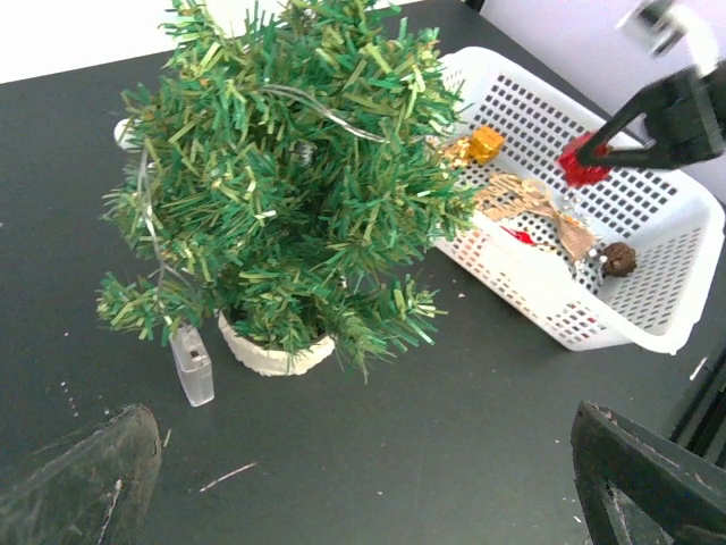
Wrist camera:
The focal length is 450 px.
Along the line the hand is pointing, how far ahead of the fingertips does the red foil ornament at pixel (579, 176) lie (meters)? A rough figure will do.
Roughly 0.33 meters.
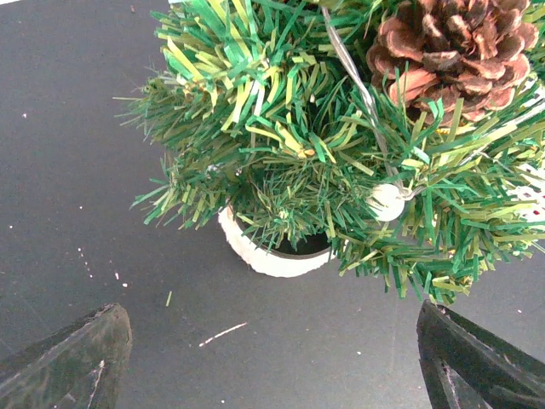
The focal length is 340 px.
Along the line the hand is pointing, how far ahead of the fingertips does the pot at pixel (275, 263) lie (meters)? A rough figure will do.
Roughly 0.15 meters.
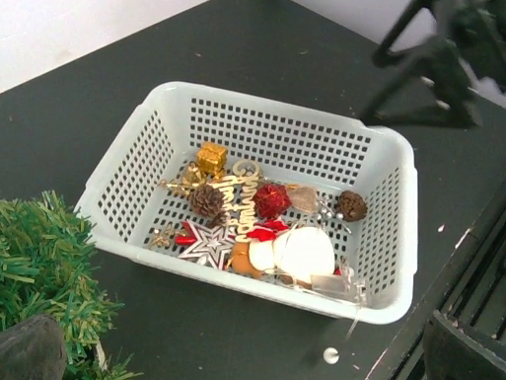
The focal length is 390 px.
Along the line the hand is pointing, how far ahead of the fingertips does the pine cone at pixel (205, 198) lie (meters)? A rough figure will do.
Roughly 0.37 meters.
